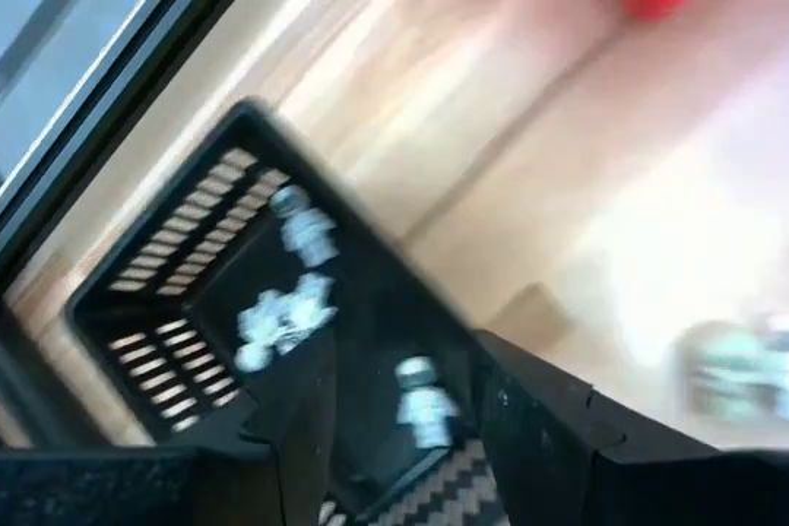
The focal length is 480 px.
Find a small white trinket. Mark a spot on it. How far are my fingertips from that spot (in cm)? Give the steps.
Where the fingertips would meet: pixel (404, 350), depth: about 11.0 cm
Small white trinket: pixel (306, 238), depth: about 20.3 cm
Forward = object depth - fingertip depth = 20.3 - 11.0 = 9.3 cm
Right of the fingertips: about -3.3 cm
Down from the fingertips: about -3.1 cm
Total distance = sqrt(forward^2 + right^2 + down^2) = sqrt(9.3^2 + (-3.3)^2 + (-3.1)^2) = 10.3 cm
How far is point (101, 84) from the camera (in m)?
0.219
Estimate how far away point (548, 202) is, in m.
0.186
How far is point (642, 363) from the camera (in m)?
0.178
